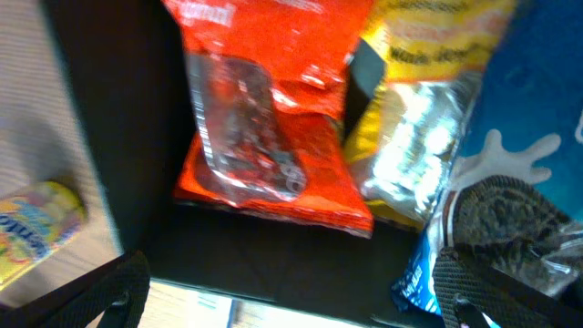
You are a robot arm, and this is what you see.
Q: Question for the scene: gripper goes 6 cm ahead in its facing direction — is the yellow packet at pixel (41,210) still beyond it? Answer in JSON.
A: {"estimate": true}
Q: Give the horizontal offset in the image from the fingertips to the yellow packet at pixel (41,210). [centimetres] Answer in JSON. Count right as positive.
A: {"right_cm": -19.0}
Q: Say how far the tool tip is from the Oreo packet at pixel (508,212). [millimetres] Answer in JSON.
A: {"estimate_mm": 70}
